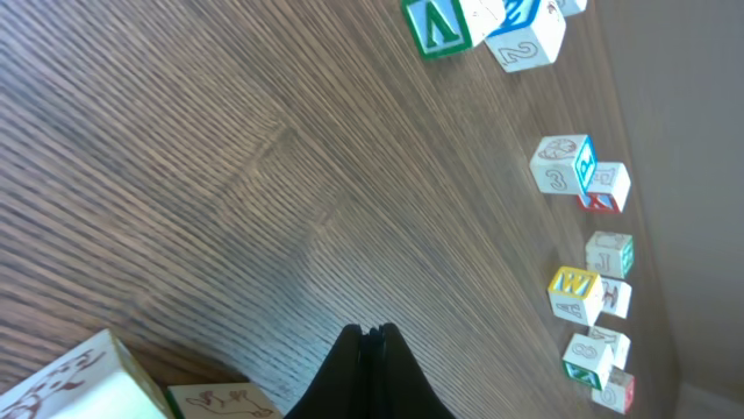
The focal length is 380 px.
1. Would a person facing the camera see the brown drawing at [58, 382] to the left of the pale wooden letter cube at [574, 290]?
No
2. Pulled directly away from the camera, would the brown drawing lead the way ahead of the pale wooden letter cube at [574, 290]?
No
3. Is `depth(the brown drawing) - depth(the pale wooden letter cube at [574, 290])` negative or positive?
Negative
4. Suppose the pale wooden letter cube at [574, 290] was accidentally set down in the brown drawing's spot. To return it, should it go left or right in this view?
Right
